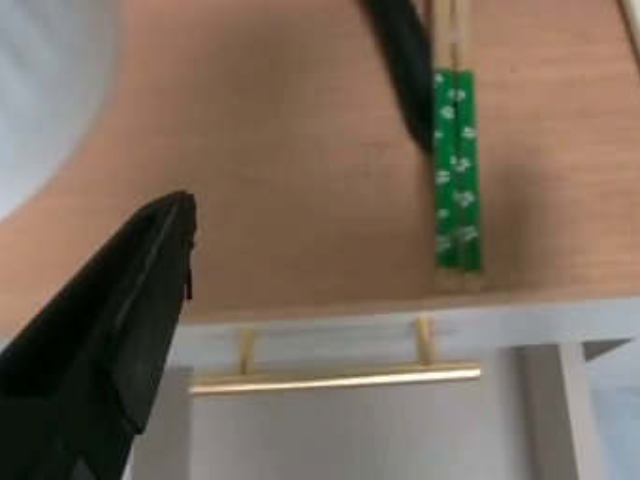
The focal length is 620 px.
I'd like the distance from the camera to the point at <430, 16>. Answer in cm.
about 26.2 cm

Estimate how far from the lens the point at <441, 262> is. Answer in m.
about 0.224 m

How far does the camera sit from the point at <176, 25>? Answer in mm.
about 273 mm

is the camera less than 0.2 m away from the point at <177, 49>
no

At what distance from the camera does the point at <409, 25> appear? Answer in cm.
about 24.4 cm

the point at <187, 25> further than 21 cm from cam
yes

